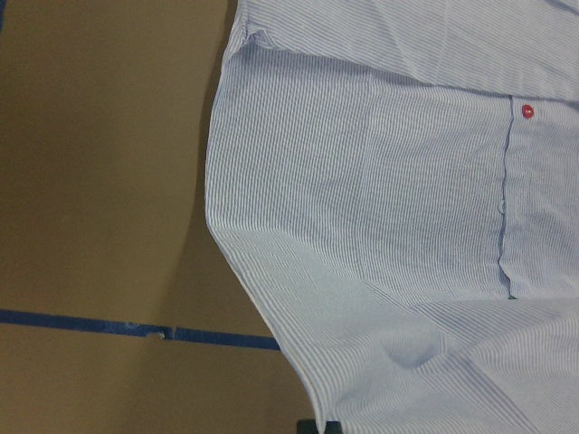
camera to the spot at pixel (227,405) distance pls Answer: I'd estimate 13.3 inches.
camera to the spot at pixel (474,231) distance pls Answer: I'd estimate 14.4 inches.
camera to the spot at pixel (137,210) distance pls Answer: I'd estimate 12.5 inches.
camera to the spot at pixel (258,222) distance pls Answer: I'd estimate 13.1 inches.
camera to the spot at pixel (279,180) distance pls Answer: I'd estimate 13.3 inches.
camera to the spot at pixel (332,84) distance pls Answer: I'd estimate 13.4 inches.
